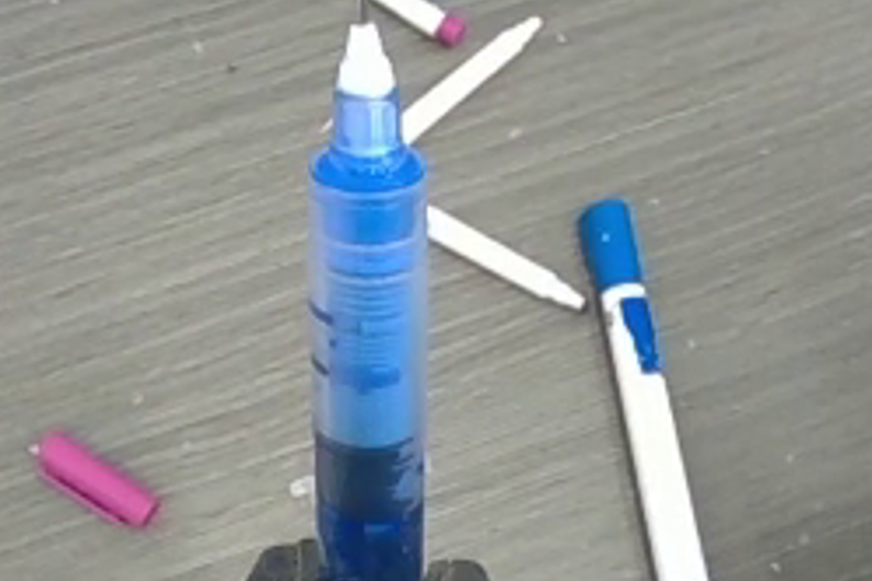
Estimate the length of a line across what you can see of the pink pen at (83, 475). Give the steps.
Actual size ≈ 4.3 cm
Edges: (39, 446), (150, 520)
Apparent size = √((150 − 39)² + (520 − 446)²) = 133 px
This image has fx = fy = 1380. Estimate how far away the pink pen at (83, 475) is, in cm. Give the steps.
Distance from the camera = focal length × actual size / apparent size = 1380 × 4.3 / 133 = 44.6 cm
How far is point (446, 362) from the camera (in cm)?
45.5
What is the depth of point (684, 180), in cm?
47.6
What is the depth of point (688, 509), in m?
0.430
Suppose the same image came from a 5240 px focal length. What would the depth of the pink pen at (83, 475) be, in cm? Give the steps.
Distance from the camera = focal length × actual size / apparent size = 5240 × 4.3 / 133 = 169.4 cm
